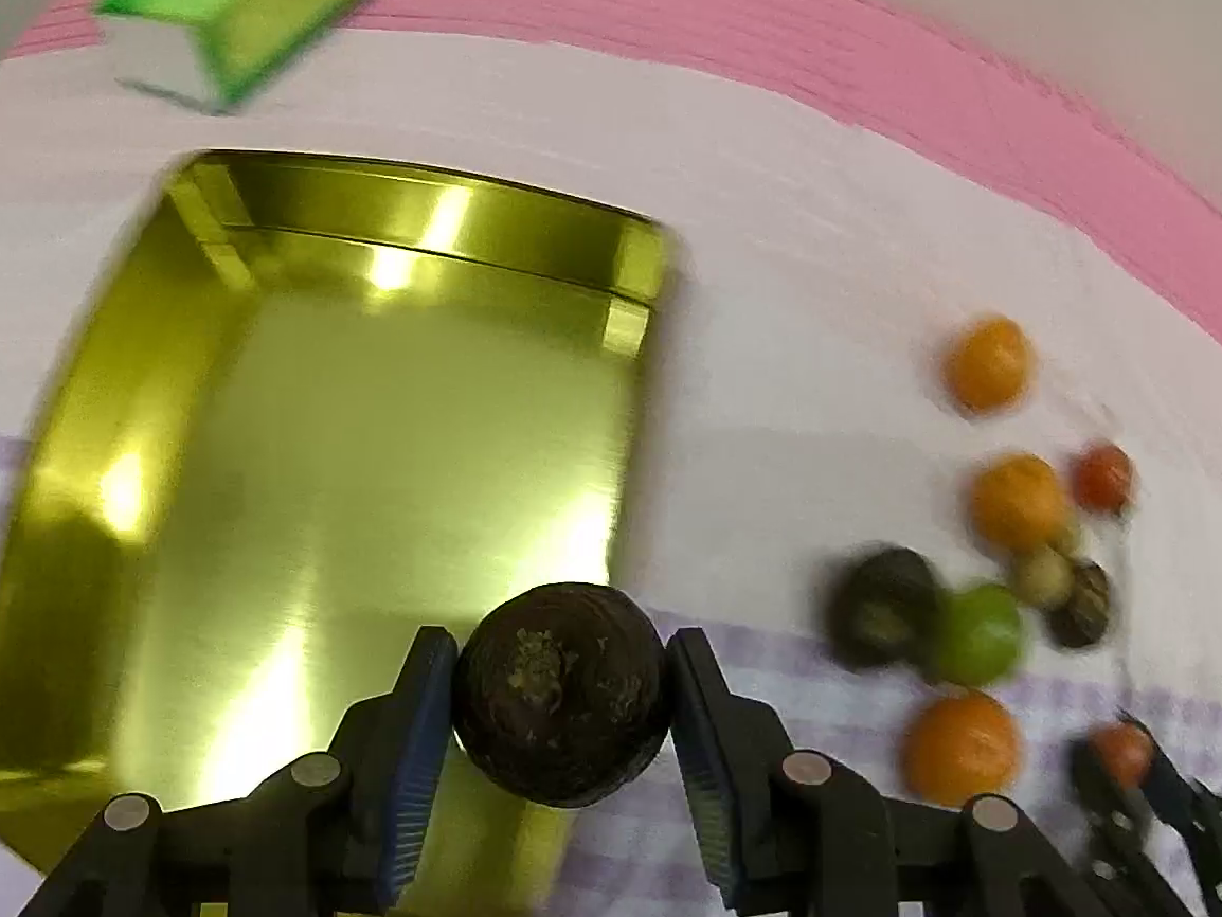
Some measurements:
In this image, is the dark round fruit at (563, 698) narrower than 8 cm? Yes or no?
yes
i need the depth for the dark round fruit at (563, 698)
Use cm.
roughly 9.8 cm
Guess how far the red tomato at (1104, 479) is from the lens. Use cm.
roughly 20.0 cm
